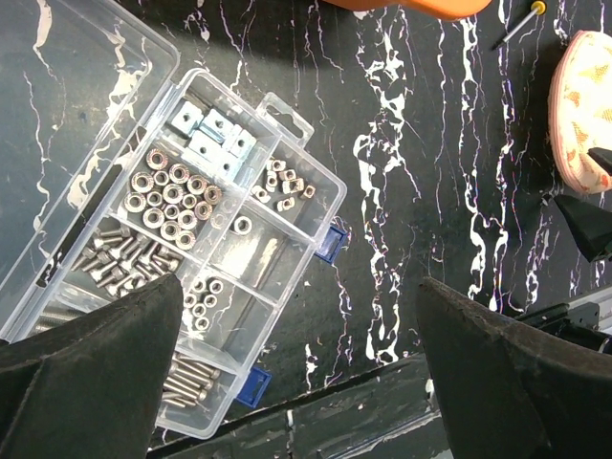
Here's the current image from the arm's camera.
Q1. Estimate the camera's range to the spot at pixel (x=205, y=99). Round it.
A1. 27cm

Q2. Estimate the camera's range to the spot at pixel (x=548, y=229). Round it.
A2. 51cm

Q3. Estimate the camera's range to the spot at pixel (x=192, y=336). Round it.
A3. 29cm

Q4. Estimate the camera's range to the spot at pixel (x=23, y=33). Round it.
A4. 23cm

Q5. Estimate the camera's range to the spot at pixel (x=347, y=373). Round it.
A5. 37cm

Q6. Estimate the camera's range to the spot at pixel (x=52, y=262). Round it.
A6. 24cm

